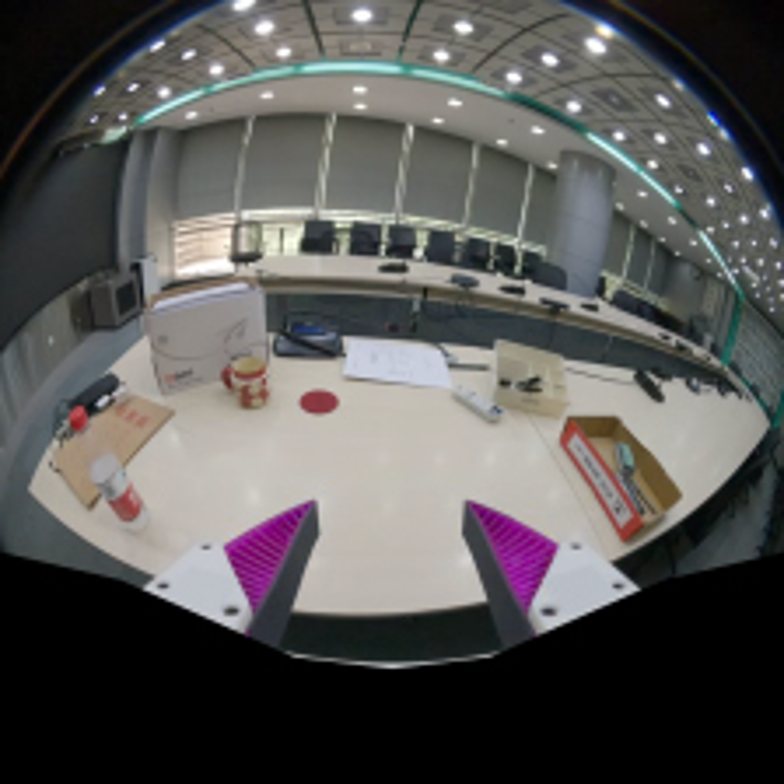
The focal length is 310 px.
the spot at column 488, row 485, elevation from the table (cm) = 0
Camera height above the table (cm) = 41
